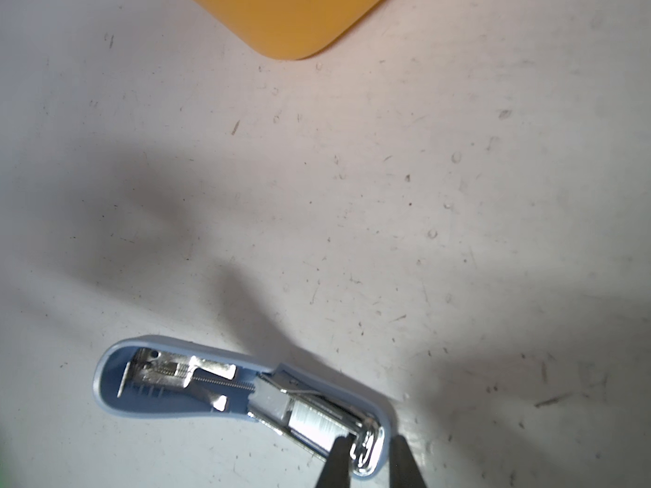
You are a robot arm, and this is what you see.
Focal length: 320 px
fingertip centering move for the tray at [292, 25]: 3 cm left, 11 cm up.
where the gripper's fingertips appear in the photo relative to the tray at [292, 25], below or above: Below.
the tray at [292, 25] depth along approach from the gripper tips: 9 cm.
